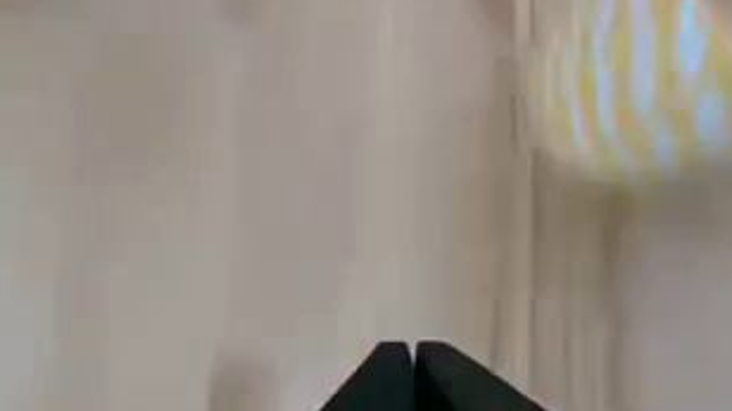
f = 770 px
Which is nearer to us in this shot, the spot at pixel (405,376) or the spot at pixel (381,96)?
1. the spot at pixel (405,376)
2. the spot at pixel (381,96)
Answer: 1
How far into the scene is the spot at pixel (103,321), counting from the camera?
1. 385 mm
2. 1251 mm
3. 214 mm
4. 694 mm
Answer: 3
Find the depth of the spot at pixel (543,357).
1. 238 mm
2. 140 mm
Answer: 1
